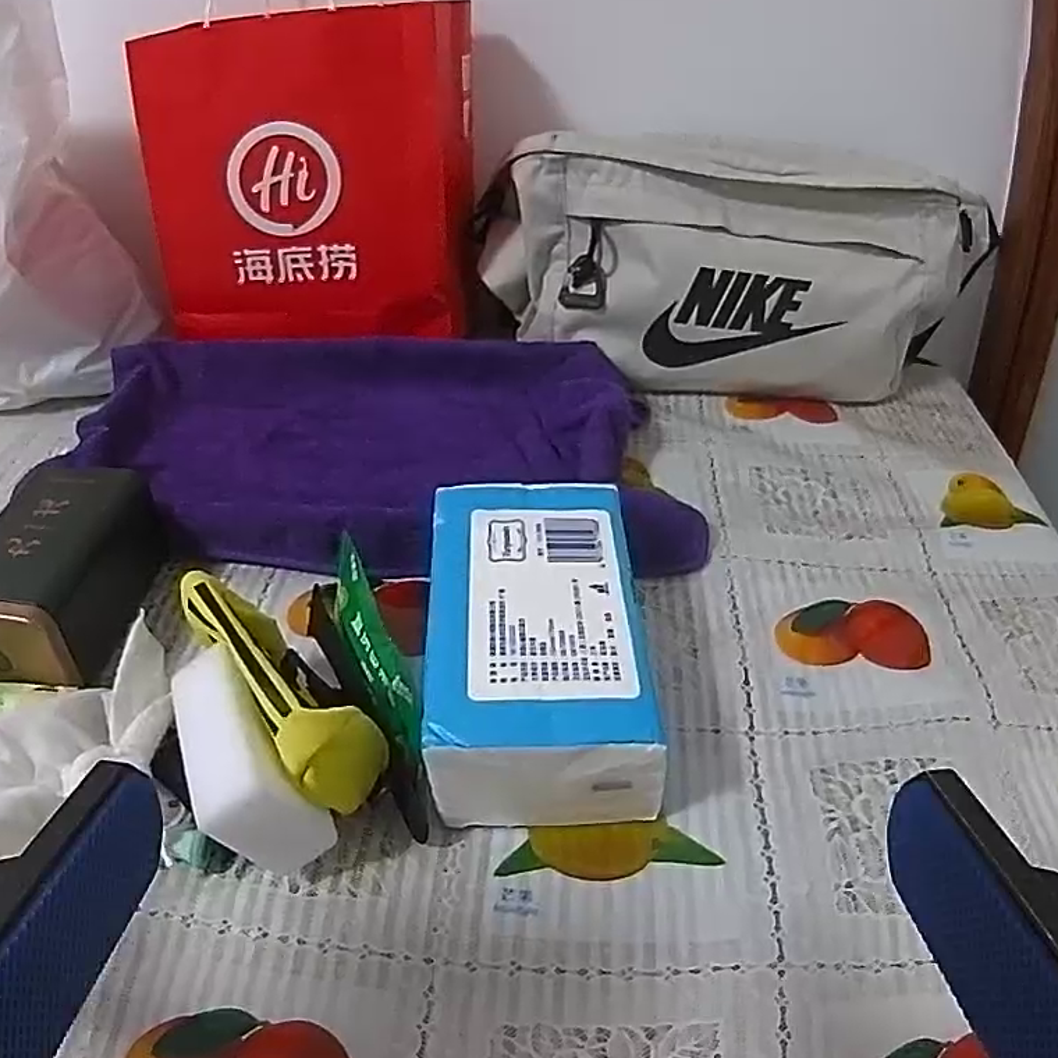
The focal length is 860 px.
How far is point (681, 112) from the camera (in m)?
0.63
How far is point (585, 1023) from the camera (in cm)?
25.9
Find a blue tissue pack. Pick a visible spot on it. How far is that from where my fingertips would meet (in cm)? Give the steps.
Where the fingertips would meet: at (534, 761), depth ≈ 12.9 cm
Blue tissue pack: at (542, 635), depth ≈ 33.5 cm
Ahead = object depth − fingertip depth = 33.5 − 12.9 = 20.6 cm
Right of the fingertips ≈ 0.5 cm
Down from the fingertips ≈ 0.7 cm
Straight-line distance = √(ahead² + right² + down²) = √(20.6² + 0.5² + 0.7²) = 20.6 cm
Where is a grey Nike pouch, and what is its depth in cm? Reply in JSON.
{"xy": [731, 276], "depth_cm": 56.0}
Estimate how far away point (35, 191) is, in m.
0.51
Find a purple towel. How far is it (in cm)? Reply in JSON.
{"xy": [354, 440], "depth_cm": 55.7}
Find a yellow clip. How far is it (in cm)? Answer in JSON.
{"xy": [284, 692], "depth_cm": 29.3}
